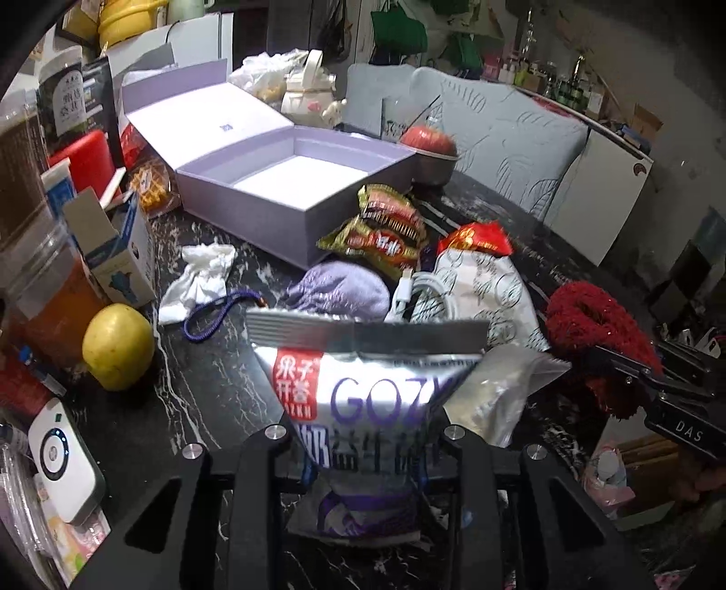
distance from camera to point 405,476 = 6.8 cm.
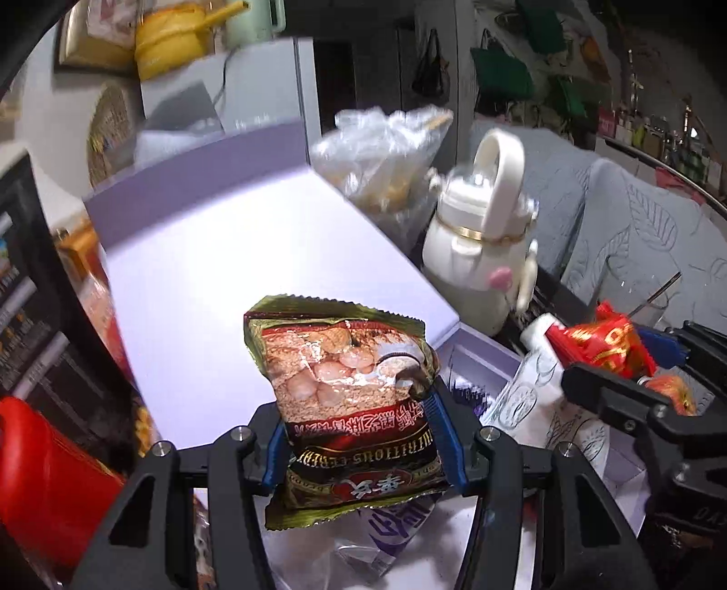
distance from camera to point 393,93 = 230.6 cm.
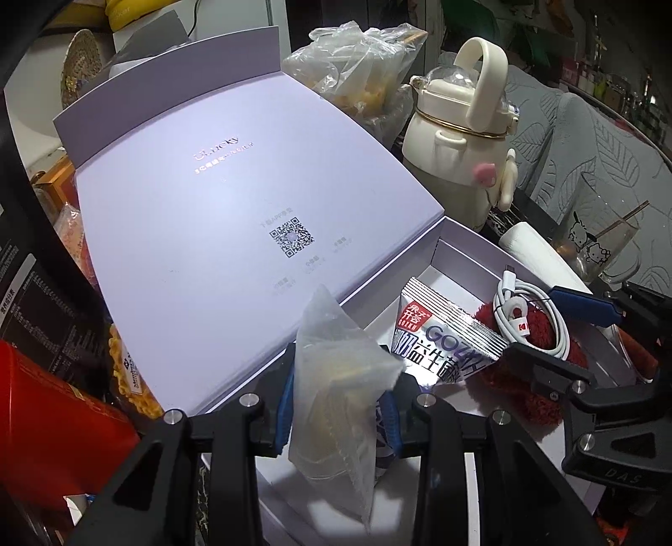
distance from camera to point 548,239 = 24.5 cm.
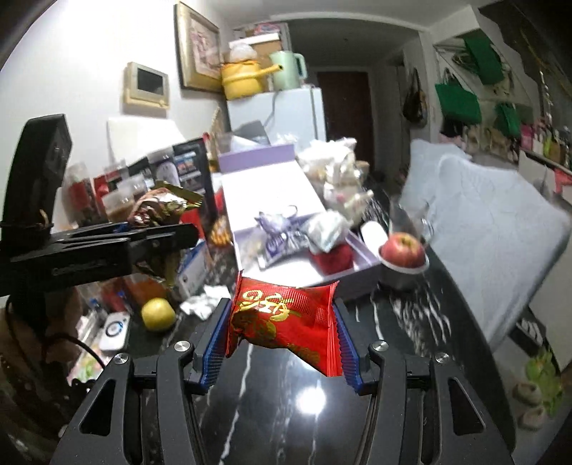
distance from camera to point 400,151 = 268.0 cm.
